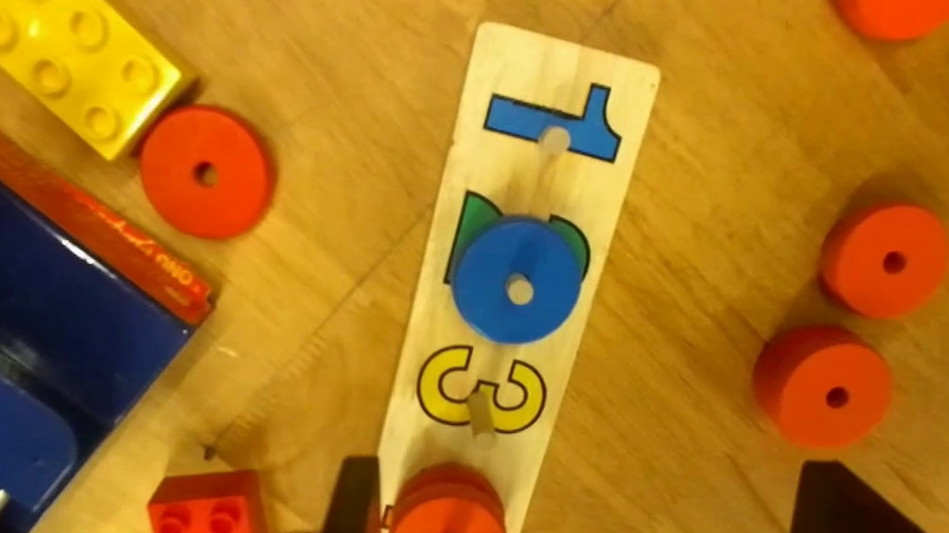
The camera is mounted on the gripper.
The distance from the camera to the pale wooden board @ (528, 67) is 21.6 centimeters.
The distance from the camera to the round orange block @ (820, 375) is 24.1 centimeters.
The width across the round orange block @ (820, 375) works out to 3.6 centimeters.
